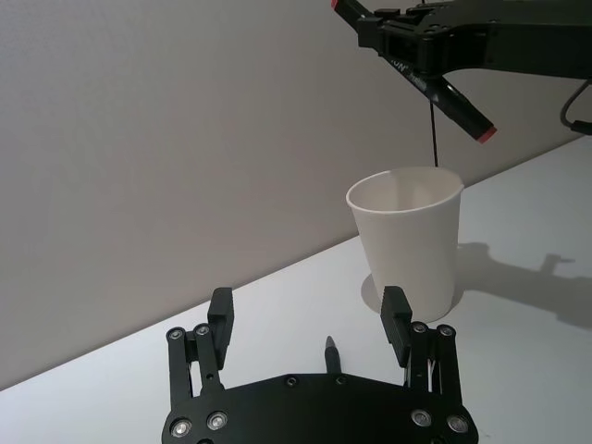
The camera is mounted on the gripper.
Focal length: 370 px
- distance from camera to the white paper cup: 253 mm
